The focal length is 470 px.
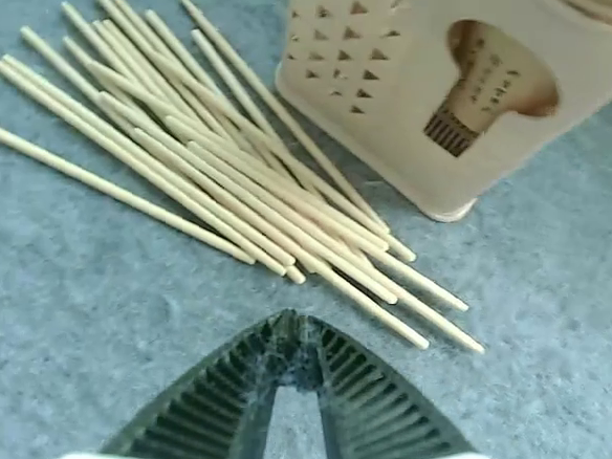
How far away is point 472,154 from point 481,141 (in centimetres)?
1.1

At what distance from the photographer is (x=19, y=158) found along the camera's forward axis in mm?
254

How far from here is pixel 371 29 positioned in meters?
0.201

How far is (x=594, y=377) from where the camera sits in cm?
26.4

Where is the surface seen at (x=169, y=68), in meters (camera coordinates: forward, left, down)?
(0.274, 0.078, -0.091)

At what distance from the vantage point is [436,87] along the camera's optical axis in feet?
0.657

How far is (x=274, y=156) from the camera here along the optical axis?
0.270 metres

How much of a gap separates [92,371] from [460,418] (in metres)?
0.187

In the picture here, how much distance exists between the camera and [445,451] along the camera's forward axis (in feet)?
0.263

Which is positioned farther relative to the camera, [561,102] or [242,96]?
[242,96]

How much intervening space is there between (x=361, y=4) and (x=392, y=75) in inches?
1.34

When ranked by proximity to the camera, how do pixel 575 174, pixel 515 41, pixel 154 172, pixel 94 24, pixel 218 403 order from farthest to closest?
1. pixel 575 174
2. pixel 94 24
3. pixel 154 172
4. pixel 515 41
5. pixel 218 403

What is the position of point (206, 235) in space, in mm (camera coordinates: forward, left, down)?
(253, 52, 3)

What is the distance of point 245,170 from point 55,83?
11.6cm

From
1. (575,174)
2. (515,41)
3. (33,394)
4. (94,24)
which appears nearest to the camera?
(515,41)

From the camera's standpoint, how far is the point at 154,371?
23.3cm

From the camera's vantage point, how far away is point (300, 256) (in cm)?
25.5

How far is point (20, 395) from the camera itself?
0.223 m

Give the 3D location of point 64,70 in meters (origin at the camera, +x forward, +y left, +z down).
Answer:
(0.269, 0.133, -0.088)

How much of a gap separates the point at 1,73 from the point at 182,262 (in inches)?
5.70

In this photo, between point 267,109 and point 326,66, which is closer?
point 326,66

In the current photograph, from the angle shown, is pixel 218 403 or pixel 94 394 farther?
pixel 94 394

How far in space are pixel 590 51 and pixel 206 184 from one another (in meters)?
0.186
